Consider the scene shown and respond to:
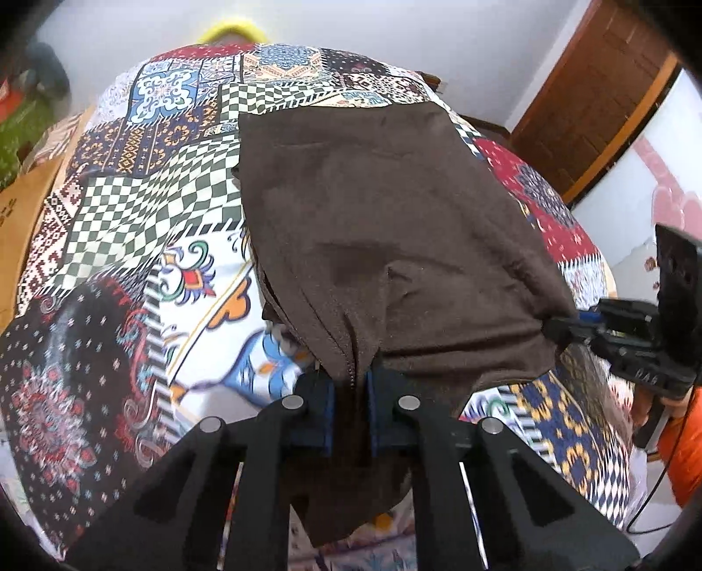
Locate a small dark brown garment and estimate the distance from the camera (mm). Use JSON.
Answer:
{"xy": [377, 211], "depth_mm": 183}

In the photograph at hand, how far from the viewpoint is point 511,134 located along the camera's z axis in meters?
1.770

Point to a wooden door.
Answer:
(597,101)

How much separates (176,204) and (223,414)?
0.180 metres

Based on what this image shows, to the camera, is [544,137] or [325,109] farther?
[544,137]

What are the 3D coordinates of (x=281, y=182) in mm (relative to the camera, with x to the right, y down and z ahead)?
(-52, -73, 182)

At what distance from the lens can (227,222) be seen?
17.5 centimetres

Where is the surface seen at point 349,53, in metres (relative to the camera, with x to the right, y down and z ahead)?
(-0.007, -0.538, 0.465)

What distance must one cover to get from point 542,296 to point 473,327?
0.248 ft

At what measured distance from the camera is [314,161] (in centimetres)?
20.0

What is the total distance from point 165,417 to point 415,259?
18.2 cm

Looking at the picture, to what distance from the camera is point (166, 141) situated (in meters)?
0.292

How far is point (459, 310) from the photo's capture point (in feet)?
0.505

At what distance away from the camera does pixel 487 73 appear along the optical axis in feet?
4.200

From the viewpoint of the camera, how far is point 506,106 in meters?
1.607

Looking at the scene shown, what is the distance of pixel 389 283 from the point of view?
0.152 metres

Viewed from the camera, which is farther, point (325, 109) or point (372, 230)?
point (325, 109)

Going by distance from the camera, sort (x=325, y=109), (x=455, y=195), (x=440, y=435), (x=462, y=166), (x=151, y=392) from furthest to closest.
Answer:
(x=325, y=109)
(x=462, y=166)
(x=455, y=195)
(x=151, y=392)
(x=440, y=435)

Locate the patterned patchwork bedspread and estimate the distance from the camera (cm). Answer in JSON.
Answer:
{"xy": [132, 211], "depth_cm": 23.5}

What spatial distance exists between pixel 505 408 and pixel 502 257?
115 millimetres
